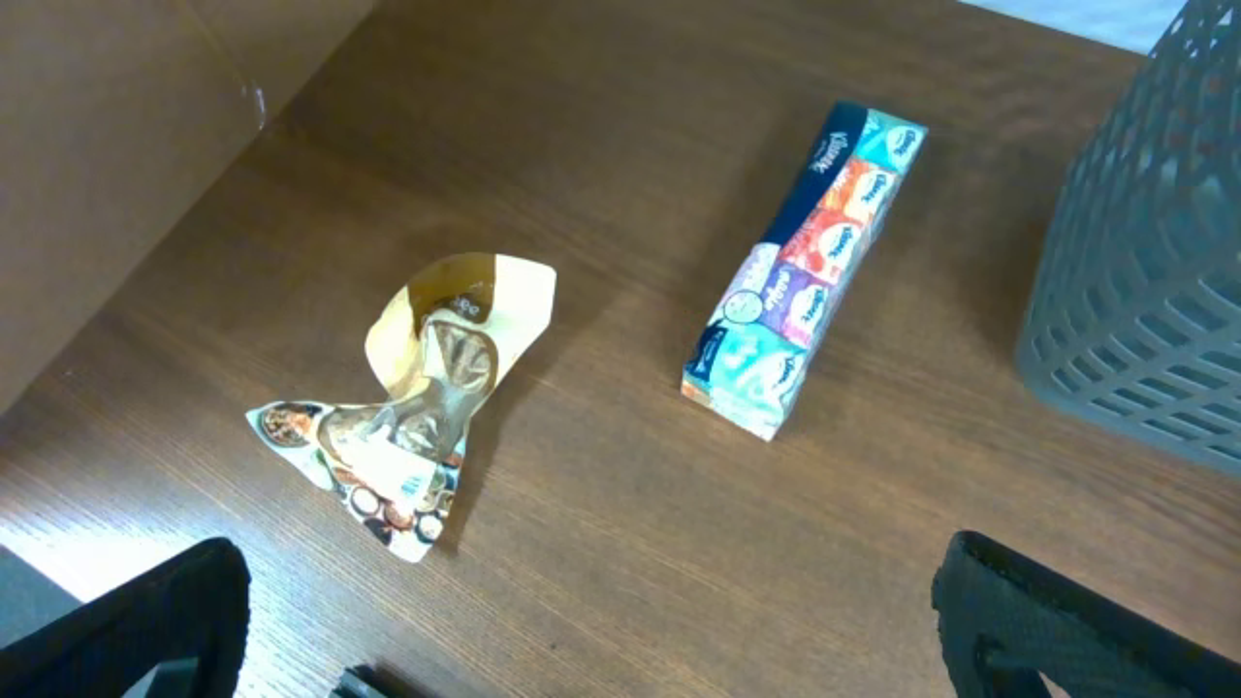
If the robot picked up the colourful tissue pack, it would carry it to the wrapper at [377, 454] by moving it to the left in the frame.
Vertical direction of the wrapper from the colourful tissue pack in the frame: down
